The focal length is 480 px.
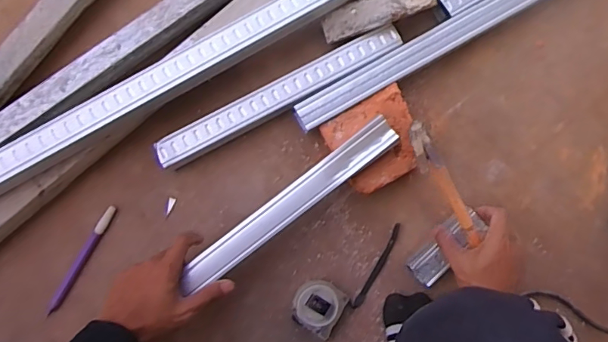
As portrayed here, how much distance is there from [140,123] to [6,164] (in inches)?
6.01

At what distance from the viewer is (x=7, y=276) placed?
0.605 meters

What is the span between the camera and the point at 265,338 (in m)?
0.621

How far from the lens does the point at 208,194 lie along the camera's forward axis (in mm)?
634

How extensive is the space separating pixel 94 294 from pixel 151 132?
21.6 cm

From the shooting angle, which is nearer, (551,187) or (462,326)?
(462,326)

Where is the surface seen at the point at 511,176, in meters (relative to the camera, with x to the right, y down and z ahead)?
(0.288, 0.007, 0.656)

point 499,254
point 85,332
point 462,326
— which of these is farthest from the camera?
point 499,254

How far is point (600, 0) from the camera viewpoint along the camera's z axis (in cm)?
68.0

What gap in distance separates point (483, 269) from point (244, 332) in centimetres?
30.7

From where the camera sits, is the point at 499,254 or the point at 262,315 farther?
the point at 262,315

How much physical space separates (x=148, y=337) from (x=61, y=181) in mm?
231

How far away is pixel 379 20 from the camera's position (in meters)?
0.613

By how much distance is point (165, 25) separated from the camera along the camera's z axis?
1.995 ft

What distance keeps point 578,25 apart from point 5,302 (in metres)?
0.840

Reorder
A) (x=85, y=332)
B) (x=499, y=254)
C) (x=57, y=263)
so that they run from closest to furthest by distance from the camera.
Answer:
(x=85, y=332) → (x=499, y=254) → (x=57, y=263)

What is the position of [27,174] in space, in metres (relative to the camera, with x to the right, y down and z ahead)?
(-0.316, 0.004, 0.571)

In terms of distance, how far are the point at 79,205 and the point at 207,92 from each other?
0.701 ft

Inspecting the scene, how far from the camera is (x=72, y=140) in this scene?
563 millimetres

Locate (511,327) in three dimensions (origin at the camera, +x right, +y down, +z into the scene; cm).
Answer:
(11.2, 8.5, 25.4)

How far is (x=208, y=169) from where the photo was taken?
0.635m

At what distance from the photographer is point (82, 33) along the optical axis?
2.087 feet

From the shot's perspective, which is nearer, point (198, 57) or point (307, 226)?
point (198, 57)
